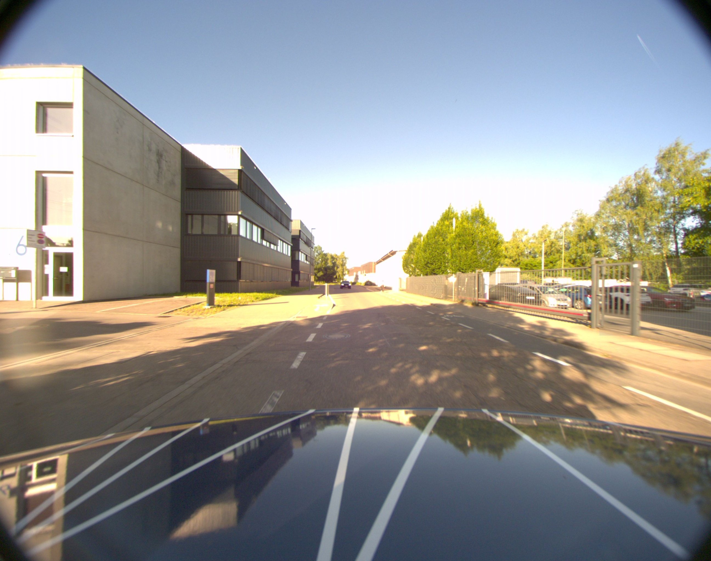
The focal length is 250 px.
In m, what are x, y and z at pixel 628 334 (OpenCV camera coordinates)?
(8.71, 1.63, 8.00)

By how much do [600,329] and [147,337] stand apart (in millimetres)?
14854

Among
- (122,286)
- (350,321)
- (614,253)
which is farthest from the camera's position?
(614,253)

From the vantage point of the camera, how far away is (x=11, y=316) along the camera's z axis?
30.8 ft

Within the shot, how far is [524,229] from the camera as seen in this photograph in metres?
58.2

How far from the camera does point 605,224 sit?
3895 centimetres

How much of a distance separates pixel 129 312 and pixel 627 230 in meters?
58.0

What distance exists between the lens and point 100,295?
13.0 meters

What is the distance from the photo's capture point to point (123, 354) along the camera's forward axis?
587 centimetres

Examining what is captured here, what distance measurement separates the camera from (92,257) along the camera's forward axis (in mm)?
12560

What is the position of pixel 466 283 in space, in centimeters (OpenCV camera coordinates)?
(737, 4, 1678)

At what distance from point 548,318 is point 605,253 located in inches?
1540

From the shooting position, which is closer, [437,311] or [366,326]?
[366,326]

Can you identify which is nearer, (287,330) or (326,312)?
(287,330)

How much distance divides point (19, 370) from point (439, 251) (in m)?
22.0

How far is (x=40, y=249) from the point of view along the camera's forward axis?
1059 cm

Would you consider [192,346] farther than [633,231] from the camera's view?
No

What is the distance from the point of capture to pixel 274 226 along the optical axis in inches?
1084

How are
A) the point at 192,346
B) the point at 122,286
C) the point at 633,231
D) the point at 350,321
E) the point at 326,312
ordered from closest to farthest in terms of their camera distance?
1. the point at 192,346
2. the point at 350,321
3. the point at 326,312
4. the point at 122,286
5. the point at 633,231

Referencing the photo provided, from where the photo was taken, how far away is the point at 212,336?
25.8ft

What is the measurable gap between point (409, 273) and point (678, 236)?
34.0 meters

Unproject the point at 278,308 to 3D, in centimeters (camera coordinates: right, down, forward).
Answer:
(-444, 143, 1410)

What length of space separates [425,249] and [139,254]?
21.0 metres
